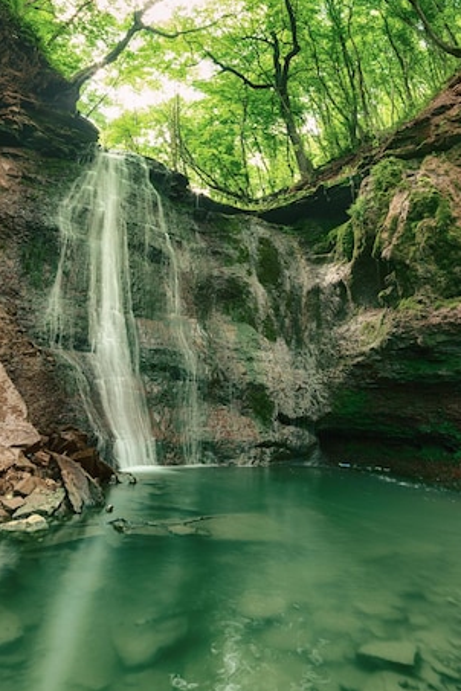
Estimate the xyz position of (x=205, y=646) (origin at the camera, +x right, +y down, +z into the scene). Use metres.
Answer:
(-0.17, 2.00, 3.23)

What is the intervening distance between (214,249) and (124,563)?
10133 millimetres

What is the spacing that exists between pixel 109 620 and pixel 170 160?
70.6ft

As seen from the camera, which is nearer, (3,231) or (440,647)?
(440,647)

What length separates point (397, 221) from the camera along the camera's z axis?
390 inches

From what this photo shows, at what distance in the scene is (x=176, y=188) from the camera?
1357cm

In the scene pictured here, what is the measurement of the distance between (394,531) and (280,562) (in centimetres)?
196

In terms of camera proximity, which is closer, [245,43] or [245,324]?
[245,324]

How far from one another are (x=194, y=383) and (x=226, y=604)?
7.39 m

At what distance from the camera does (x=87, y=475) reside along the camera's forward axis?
658cm

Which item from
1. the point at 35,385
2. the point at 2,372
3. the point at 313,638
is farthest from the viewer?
the point at 35,385

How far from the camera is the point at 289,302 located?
13293 mm

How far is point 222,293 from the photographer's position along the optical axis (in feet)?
42.1

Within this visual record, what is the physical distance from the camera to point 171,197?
44.1ft

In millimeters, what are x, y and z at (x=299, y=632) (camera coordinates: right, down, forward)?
(487, 2018, 3428)

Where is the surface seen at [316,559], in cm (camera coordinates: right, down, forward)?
(89, 220, 498)

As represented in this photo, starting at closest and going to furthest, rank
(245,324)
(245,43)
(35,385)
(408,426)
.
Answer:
(35,385) < (408,426) < (245,324) < (245,43)

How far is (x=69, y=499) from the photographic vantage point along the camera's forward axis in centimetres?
583

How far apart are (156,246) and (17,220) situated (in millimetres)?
3612

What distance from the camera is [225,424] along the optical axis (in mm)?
11086

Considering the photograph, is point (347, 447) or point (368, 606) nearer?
point (368, 606)

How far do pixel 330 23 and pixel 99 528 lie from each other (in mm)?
18345

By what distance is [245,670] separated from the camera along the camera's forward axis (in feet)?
9.72
